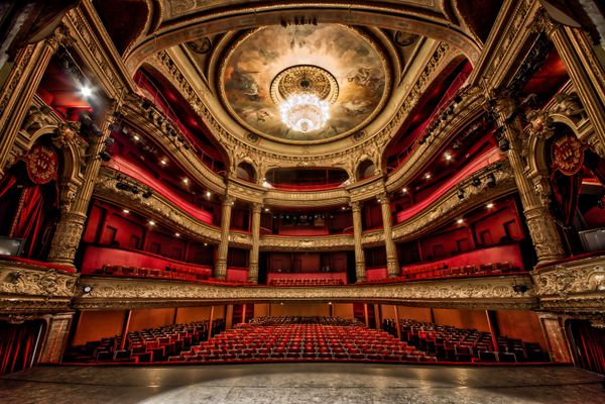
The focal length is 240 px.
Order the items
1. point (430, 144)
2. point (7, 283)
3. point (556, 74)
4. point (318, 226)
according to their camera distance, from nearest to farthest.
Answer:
point (7, 283) < point (556, 74) < point (430, 144) < point (318, 226)

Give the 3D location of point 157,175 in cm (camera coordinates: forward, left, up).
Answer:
(1248, 739, 137)

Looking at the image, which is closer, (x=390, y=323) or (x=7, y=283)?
(x=7, y=283)

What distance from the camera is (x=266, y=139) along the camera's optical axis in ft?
56.1

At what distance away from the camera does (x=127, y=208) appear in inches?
352

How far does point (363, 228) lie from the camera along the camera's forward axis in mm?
16500

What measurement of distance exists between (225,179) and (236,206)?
225cm

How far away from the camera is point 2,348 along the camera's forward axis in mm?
4375

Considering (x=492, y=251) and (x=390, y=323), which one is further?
(x=390, y=323)

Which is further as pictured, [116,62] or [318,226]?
[318,226]

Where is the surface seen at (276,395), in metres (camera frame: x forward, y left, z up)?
(2.68, 0.28, -2.12)

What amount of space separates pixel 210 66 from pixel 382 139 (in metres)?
10.2

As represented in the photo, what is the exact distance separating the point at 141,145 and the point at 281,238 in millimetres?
8962

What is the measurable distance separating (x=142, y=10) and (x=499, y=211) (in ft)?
43.6

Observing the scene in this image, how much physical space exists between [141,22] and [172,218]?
22.9ft

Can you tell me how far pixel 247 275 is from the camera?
1534 cm

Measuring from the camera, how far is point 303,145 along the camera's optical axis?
1778cm

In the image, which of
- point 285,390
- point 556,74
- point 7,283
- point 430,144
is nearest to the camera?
point 285,390

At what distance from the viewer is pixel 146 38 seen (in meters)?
7.41

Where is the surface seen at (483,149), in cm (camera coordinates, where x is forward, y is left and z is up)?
(982, -728, 209)

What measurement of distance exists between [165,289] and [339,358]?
19.7 feet

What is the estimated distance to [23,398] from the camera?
2.80 metres

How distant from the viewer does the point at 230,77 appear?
12492 mm
